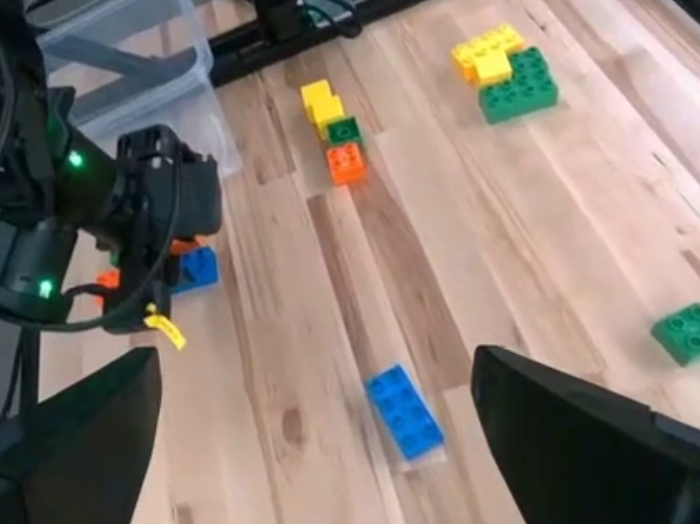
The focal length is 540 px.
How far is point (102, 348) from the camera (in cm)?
54.6
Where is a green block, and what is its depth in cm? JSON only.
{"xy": [690, 333], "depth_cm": 37.2}
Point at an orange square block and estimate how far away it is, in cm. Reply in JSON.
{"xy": [345, 155], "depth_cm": 54.1}
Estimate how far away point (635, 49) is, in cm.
51.8
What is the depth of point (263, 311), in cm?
50.9
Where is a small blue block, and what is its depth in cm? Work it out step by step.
Position in the image: (414, 430)
Edges: (382, 375), (427, 450)
Size in the image = √((427 − 382)² + (450 − 375)²) = 87 px
Physical size ≈ 6.4 cm
Distance = focal length × physical size ÷ size in the image = 540 × 6.4 ÷ 87 = 39.7 cm
